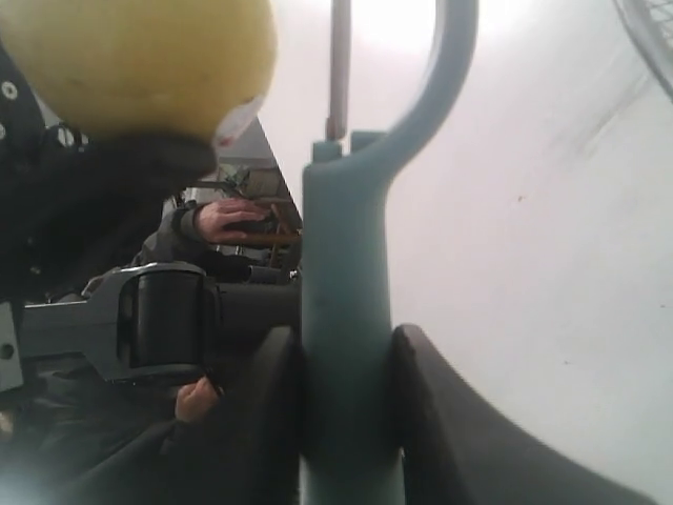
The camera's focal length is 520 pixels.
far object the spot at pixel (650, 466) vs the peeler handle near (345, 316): the spot at pixel (650, 466)
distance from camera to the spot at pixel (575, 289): 23.5 centimeters
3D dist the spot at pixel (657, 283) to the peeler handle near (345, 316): 15.8 centimeters
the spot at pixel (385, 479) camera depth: 9.9 centimeters
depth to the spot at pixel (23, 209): 14.6 centimeters
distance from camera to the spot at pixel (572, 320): 23.4 centimeters
